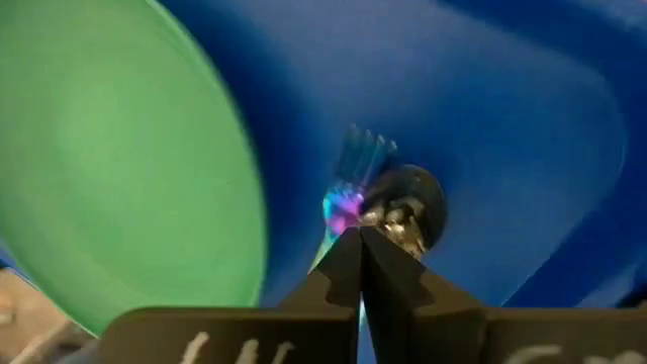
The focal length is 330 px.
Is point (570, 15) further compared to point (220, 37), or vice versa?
point (220, 37)

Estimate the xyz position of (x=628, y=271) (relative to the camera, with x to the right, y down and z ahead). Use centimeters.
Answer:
(13.0, 3.7, 13.9)

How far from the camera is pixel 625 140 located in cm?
12.9

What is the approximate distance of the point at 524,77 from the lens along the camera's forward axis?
137mm

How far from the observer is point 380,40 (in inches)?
5.98

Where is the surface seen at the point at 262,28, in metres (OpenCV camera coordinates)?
(-0.033, -0.081, 0.170)

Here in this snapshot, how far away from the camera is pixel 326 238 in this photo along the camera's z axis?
0.641ft

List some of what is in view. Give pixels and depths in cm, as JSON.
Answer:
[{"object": "fork", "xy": [362, 157], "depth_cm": 17.3}, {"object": "spoon", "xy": [412, 202], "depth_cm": 15.8}]

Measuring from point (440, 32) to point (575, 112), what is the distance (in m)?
0.065

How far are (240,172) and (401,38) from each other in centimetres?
11.0

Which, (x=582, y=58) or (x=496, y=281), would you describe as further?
(x=496, y=281)

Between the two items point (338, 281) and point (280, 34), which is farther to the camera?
point (280, 34)

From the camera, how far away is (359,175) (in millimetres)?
174

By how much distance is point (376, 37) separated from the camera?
0.152 meters

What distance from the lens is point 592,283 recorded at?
0.484 feet

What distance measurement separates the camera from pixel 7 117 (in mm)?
232

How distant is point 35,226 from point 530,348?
1.110 ft

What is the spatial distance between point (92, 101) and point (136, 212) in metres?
0.082
